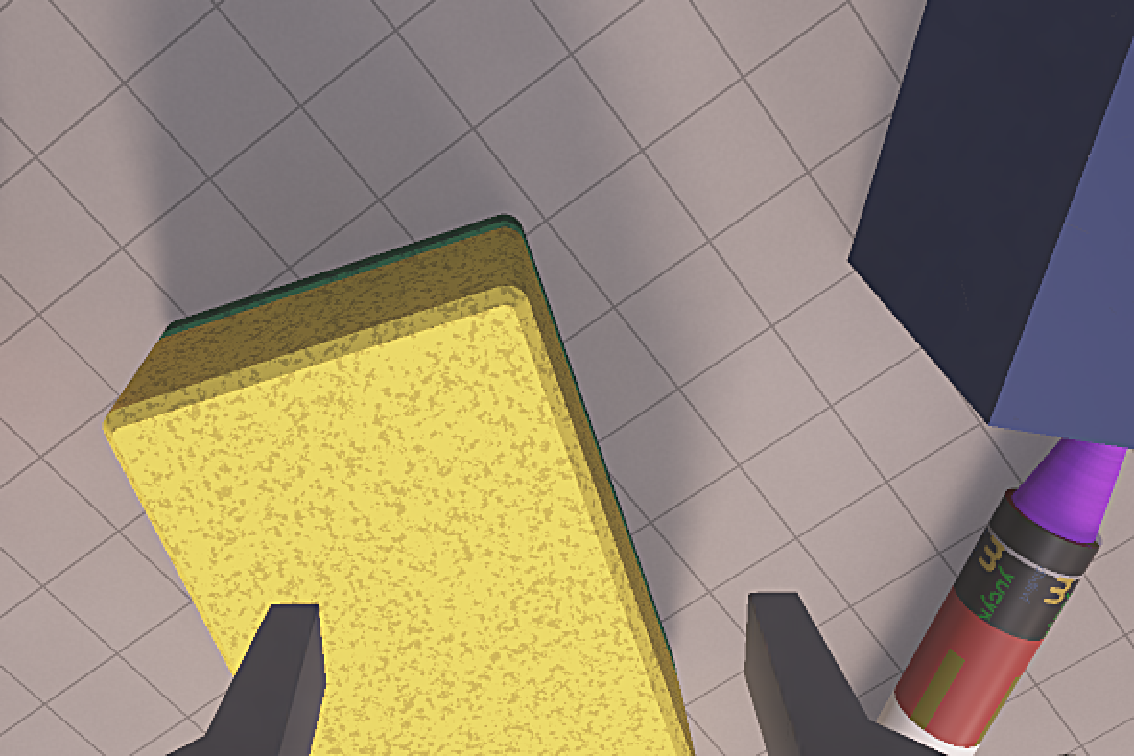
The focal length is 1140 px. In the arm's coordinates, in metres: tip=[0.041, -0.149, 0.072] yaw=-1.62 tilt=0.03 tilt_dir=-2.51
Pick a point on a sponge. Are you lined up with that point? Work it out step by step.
Sponge: at (409, 505)
Going straight down, the gripper lands at: (524, 448)
Offset right in the image ≈ -0.017 m
Offset up in the image ≈ -0.009 m
Image right, in the arm's axes = (cos(yaw), sin(yaw)) = (cos(-1.62), sin(-1.62)) = (-0.049, -0.999)
Image up, in the arm's axes = (-sin(yaw), cos(yaw)) = (0.999, -0.049)
Move = offset right × image right + offset up × image up = -0.017 × (-0.049, -0.999) + (-0.009) × (0.999, -0.049) = (-0.008, 0.017) m
Target = tip + move = (0.041, -0.149) + (-0.008, 0.017) = (0.033, -0.132) m
Distance to move = √((-0.008)² + 0.017²) = 0.019 m
Lined up (within 0.02 m)? 0.019 < 0.02, so yes
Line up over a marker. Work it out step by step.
Marker: at (1006, 599)
Going straight down, the gripper lands at: (524, 448)
Offset right in the image ≈ 0.082 m
Offset up in the image ≈ -0.044 m
Image right, in the arm's axes = (cos(yaw), sin(yaw)) = (cos(-1.62), sin(-1.62)) = (-0.049, -0.999)
Image up, in the arm's axes = (-sin(yaw), cos(yaw)) = (0.999, -0.049)
Move = offset right × image right + offset up × image up = 0.082 × (-0.049, -0.999) + (-0.044) × (0.999, -0.049) = (-0.048, -0.080) m
Target = tip + move = (0.041, -0.149) + (-0.048, -0.080) = (-0.007, -0.229) m
Distance to move = √((-0.048)² + (-0.080)²) = 0.093 m
Lined up before moving (within 0.02 m)? 0.093 ≥ 0.02, so no
